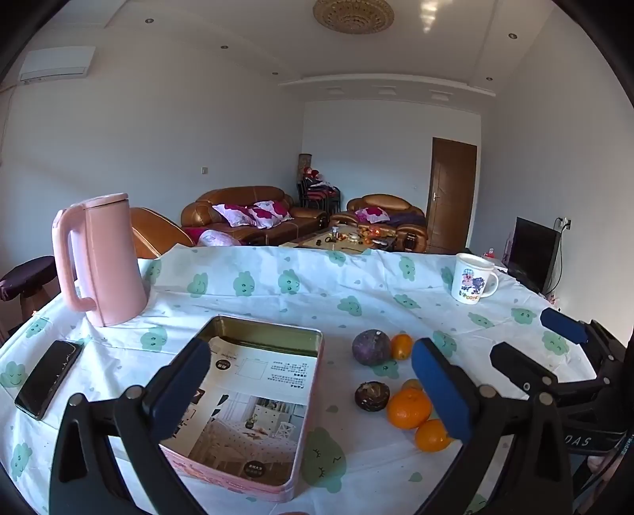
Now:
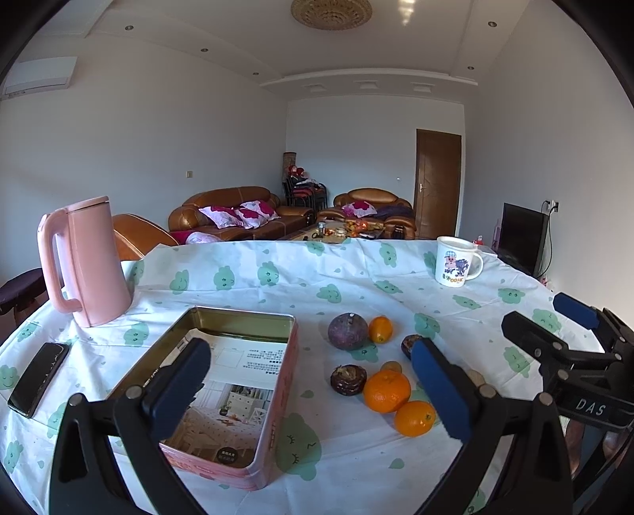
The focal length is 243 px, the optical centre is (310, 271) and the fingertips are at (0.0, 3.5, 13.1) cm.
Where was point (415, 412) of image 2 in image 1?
[436, 430]
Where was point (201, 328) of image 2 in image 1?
[222, 336]
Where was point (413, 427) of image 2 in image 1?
[432, 444]
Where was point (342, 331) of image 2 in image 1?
[367, 348]
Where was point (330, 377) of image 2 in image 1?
[355, 393]
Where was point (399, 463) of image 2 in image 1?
[418, 477]
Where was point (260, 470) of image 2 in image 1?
[293, 486]
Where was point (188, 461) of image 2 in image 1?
[217, 476]
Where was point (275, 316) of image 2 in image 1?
[301, 330]
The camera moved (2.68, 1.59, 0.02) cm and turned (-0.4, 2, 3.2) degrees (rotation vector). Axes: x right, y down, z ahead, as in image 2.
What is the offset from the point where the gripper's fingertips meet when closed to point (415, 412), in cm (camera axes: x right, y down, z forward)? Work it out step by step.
Same point in image 1: (436, 430)
Lens distortion: too large to triangulate
Estimated depth ≈ 17.1 cm
Right of the camera ≈ 9.2 cm
Down from the camera ≈ 12.3 cm
Offset = (right, down, depth) - fingertips = (9.2, 12.3, 17.1) - (0.0, 3.5, 13.1) = (9.2, 8.8, 4.0) cm
Would the fingertips close on that exact spot? no
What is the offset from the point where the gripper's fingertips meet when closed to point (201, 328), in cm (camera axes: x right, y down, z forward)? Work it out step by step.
Same point in image 1: (222, 336)
Lens distortion: too large to triangulate
Estimated depth ≈ 31.9 cm
Right of the camera ≈ -15.7 cm
Down from the camera ≈ 8.3 cm
Offset = (right, down, depth) - fingertips = (-15.7, 8.3, 31.9) - (0.0, 3.5, 13.1) = (-15.7, 4.8, 18.8) cm
Would the fingertips close on that exact spot? no
